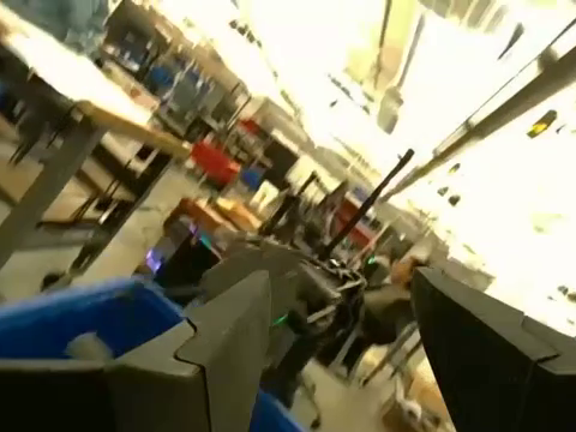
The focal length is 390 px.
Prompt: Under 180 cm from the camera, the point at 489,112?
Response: no

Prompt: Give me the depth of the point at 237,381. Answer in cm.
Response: 7.2

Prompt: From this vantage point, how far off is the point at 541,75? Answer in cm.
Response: 194.5

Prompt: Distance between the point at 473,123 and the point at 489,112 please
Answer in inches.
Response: 13.4

